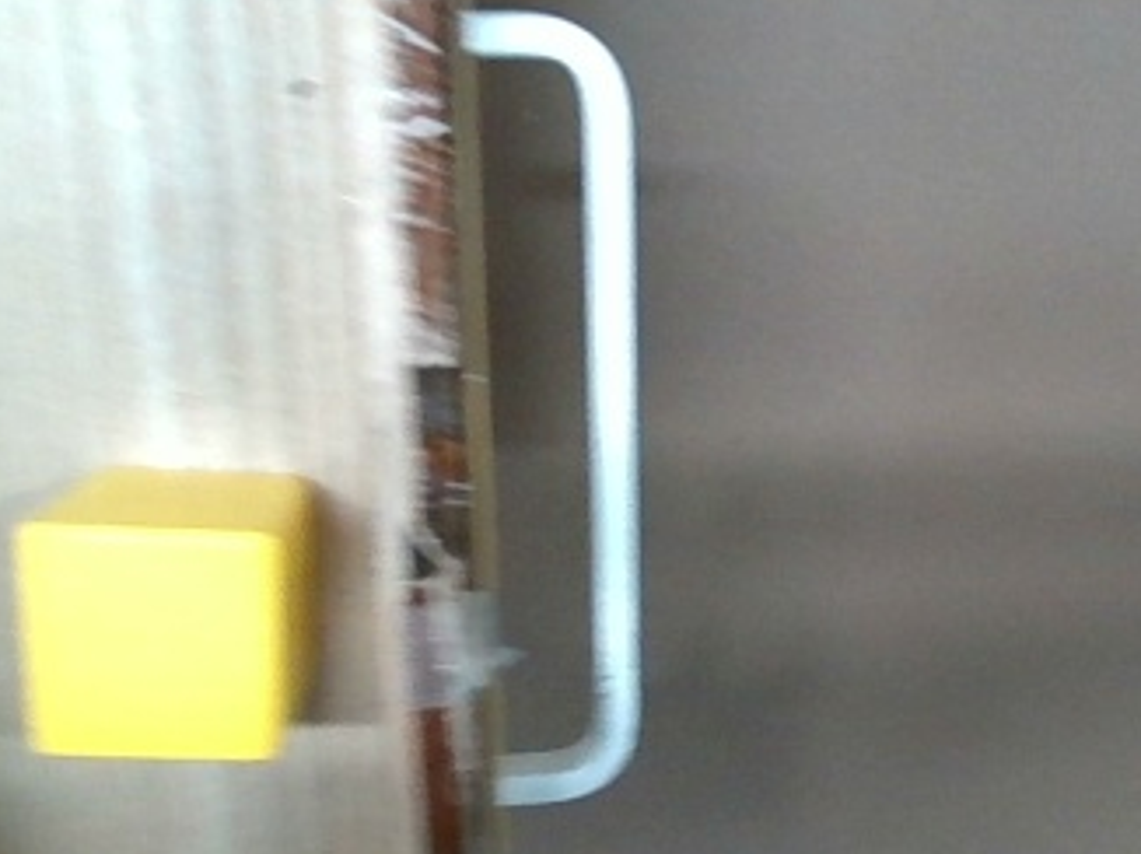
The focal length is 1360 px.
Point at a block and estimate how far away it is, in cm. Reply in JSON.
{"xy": [166, 614], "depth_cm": 27.1}
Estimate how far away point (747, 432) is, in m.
0.434
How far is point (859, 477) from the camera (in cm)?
43.9
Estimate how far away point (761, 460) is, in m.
0.437
